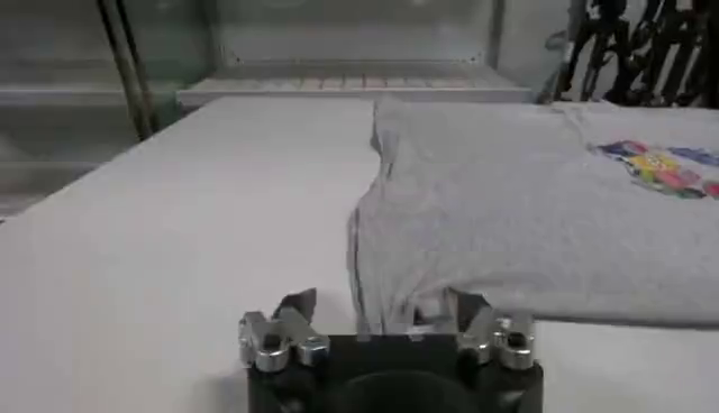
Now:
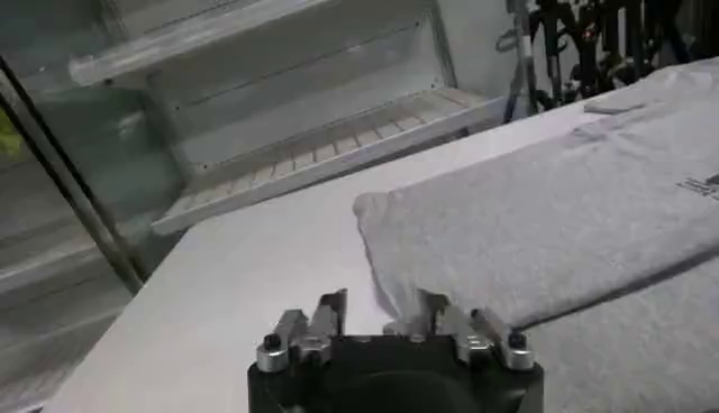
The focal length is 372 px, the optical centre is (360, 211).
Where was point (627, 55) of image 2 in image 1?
[661, 93]
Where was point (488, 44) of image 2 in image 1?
[539, 37]
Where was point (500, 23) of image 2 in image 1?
[557, 20]
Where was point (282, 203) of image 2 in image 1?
[303, 104]
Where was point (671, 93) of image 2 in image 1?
[661, 124]
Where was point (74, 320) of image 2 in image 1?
[82, 155]
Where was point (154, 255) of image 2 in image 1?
[171, 120]
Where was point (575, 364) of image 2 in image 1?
[478, 249]
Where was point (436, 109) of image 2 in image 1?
[467, 79]
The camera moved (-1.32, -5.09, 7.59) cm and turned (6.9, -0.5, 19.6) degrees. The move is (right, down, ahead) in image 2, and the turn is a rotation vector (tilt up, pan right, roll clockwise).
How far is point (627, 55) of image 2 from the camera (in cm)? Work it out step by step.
Same point in image 1: (661, 93)
Lens distortion: small
With the camera's turn undone = (661, 93) rotated by (-6.9, 0.5, -19.6) degrees = (605, 50)
Disparity in x = 605 - 627 = -22 px
Pixels from centre = 605 - 360 = 245 px
Depth = (focal length · move right - pixels from centre · move ahead) / disparity = (372 · (-1.32) - 245 · 7.59) / (-22) = (-491.04 - 1859.55) / (-22) = -2350.59 / (-22) = 106.8 cm
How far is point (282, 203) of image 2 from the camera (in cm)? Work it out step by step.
Same point in image 1: (303, 104)
Lens distortion: small
With the camera's turn undone = (303, 104) rotated by (-6.9, 0.5, -19.6) degrees = (283, 174)
Disparity in y = 174 - 203 = -29 px
Pixels from centre = 174 - 211 = -37 px
Depth = (focal length · move down - pixels from centre · move ahead) / disparity = (372 · (-5.09) - (-37) · 7.59) / (-29) = (-1893.48 - (-280.83)) / (-29) = -1612.65 / (-29) = 55.6 cm
